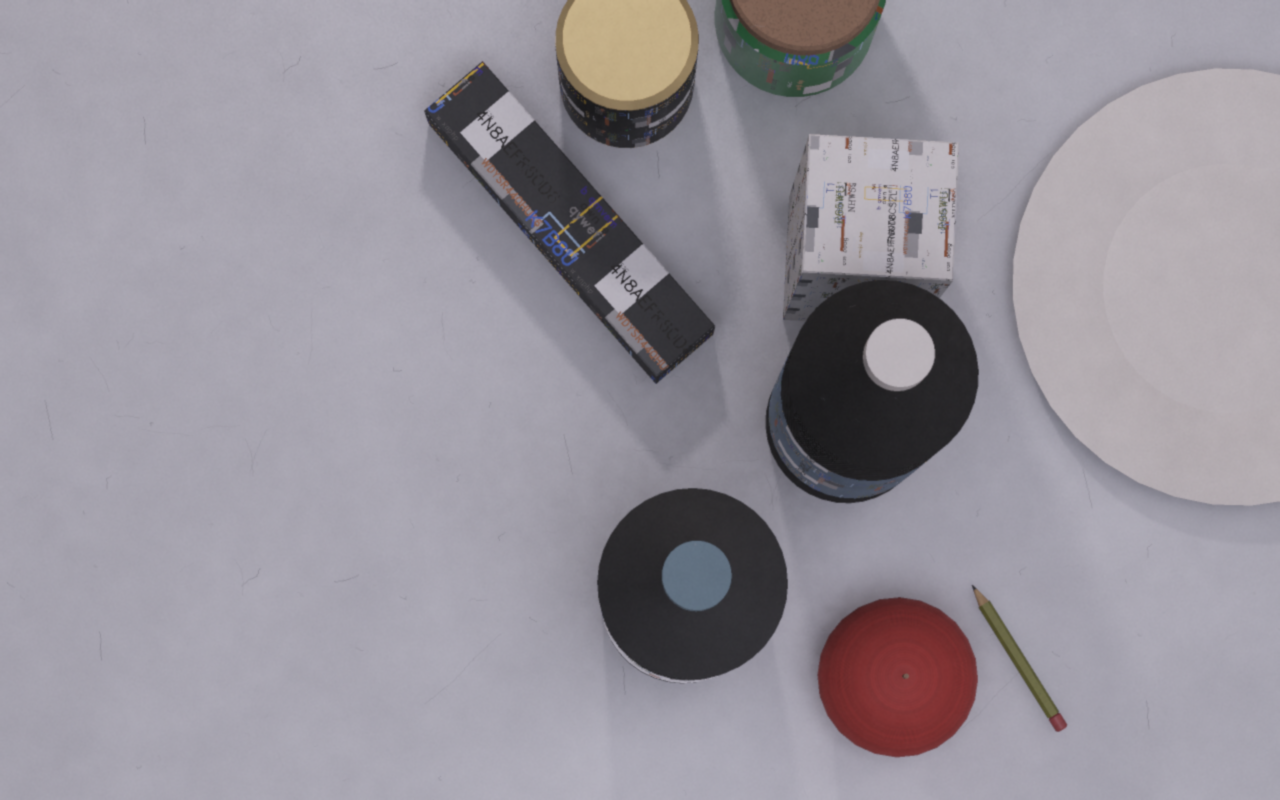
Seen from the camera, the box at [869, 217] lies at a depth of 4.6 ft.
From the lens, the can at [626, 67] is about 4.8 ft away.
By my estimate, point [756, 386] is 5.2 ft from the camera.
The distance from the camera to point [390, 520] is 5.1 ft.
Point [790, 313] lies at roughly 5.1 ft from the camera.
